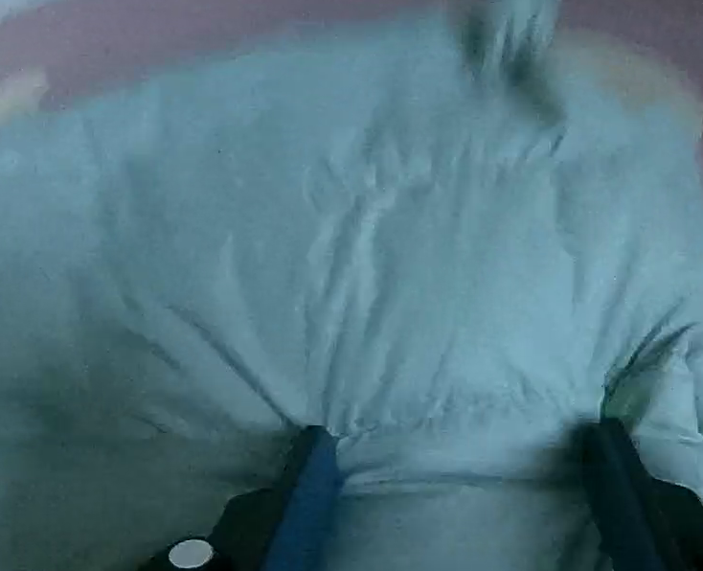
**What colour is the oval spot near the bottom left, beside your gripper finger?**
White or light grey

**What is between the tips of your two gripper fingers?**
Wrinkled, pale blue-green fabric is between the fingertips.

**Distance of the spot at x=328, y=434 from camera < 74 mm?**
no

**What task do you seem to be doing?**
You seem to be gripping or handling a large piece of soft fabric.

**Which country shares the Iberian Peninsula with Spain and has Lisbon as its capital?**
Portugal shares the Iberian Peninsula with Spain and has Lisbon as its capital.

